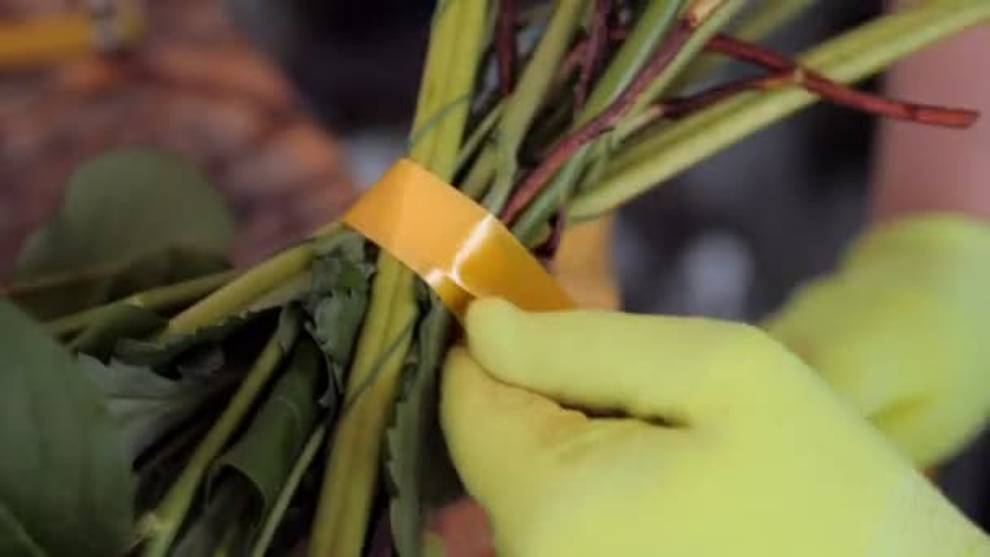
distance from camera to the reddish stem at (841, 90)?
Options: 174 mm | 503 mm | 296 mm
503 mm
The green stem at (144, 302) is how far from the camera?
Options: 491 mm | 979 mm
491 mm
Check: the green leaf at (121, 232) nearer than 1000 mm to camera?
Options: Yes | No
Yes
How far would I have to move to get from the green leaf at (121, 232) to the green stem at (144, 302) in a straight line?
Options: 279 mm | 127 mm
127 mm
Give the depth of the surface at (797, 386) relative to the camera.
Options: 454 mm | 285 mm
454 mm
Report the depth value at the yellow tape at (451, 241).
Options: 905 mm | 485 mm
485 mm
